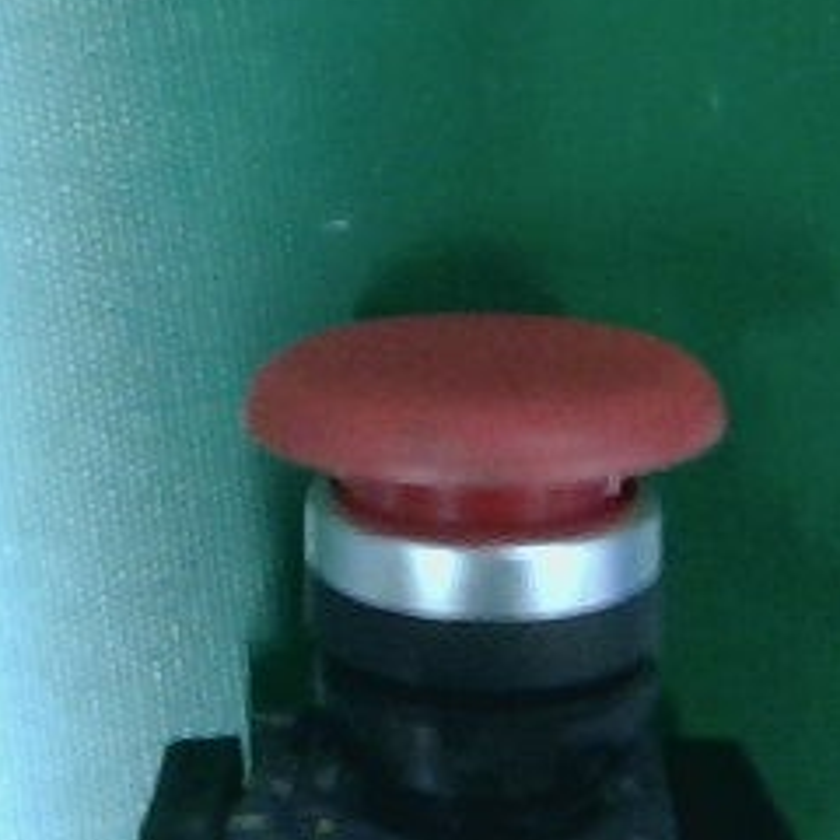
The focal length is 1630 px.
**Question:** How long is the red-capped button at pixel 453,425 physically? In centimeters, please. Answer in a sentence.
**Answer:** It comes to about 4.0 cm.

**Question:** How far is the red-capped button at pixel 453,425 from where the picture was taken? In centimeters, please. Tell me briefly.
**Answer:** Somewhere near 12.9 cm.

